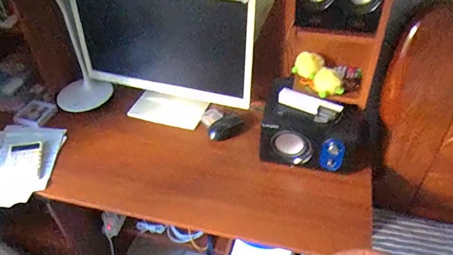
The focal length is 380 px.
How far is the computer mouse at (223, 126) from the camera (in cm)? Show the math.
Edge pixels: (209, 138), (240, 117)
Physical span ≈ 10.9 cm
Span in the image = √((240 - 209)² + (138 - 117)²) = 37 px
Depth = focal length × physical span / span in the image = 380 × 10.9 / 37 = 111.9 cm
